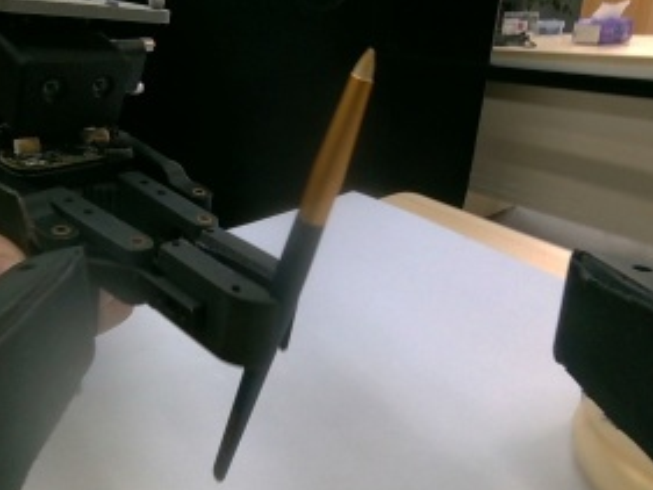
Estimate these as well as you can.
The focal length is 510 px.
In this image, the depth of the pen at (326, 175) is roughly 11.6 centimeters.
Between the spot at pixel (1, 305) and the spot at pixel (335, 395), the lens is nearest to the spot at pixel (1, 305).
Ranking the spot at pixel (49, 61) and the spot at pixel (105, 368) by depth, the farther comes out as the spot at pixel (105, 368).
The pen at (326, 175) lies at a distance from the spot at pixel (293, 405) of about 26.7 centimeters.
